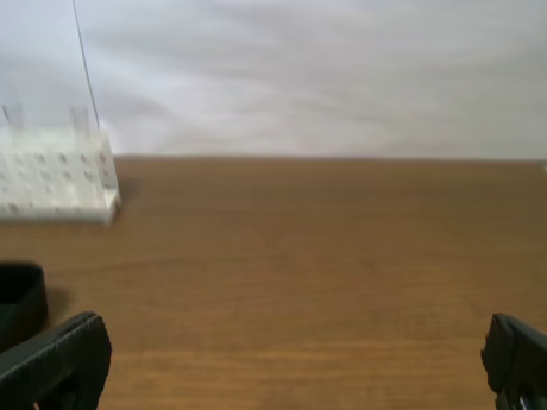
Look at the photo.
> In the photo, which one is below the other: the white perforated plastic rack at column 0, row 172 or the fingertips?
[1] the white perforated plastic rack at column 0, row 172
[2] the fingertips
2
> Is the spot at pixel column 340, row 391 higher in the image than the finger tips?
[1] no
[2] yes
1
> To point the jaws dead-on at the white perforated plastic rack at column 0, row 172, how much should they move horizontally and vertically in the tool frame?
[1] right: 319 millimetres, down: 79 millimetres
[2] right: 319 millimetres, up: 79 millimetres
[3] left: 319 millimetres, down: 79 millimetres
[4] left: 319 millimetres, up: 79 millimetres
3
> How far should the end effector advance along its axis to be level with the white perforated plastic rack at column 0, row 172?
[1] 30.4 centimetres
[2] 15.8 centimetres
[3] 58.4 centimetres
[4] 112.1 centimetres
1
